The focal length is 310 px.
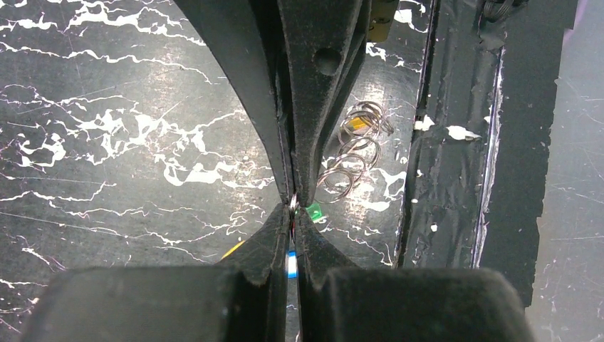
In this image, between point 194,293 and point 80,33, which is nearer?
point 194,293

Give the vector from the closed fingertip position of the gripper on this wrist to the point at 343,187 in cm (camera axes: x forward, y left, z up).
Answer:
(12.7, -4.5, 0.6)

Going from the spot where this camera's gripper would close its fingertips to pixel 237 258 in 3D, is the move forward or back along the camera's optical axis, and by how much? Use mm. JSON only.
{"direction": "back", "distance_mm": 68}

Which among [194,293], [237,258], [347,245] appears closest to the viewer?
[194,293]

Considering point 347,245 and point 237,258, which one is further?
point 347,245

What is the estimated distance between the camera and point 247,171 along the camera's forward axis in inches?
10.89

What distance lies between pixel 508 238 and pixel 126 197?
346 millimetres

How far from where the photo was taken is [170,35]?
0.926 ft

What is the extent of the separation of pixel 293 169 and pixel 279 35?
5.6 cm

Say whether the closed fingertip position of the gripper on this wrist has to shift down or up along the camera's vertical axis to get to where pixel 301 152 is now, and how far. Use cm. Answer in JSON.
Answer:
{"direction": "up", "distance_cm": 2.6}

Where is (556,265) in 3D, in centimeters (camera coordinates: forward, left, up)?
(27.5, -23.5, -8.3)

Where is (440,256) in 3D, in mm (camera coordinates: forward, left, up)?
(277, -130, -75)

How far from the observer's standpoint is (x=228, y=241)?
0.896 feet

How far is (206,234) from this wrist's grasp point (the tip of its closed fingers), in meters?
0.15

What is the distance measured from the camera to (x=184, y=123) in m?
0.28

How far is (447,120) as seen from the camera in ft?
0.93

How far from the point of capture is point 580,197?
27.8 cm

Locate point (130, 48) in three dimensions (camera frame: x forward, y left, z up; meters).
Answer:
(0.281, 0.153, 0.116)

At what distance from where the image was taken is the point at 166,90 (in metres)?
0.28

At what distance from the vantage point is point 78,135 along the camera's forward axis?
0.907 feet

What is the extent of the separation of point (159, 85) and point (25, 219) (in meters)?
0.17

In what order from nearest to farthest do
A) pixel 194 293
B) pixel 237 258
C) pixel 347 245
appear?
pixel 194 293 → pixel 237 258 → pixel 347 245

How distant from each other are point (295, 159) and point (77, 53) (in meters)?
0.28

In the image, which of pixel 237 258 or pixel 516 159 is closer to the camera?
pixel 237 258

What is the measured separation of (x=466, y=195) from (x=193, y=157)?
0.823 feet

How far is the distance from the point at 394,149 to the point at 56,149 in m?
0.31

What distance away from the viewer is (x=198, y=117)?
278mm
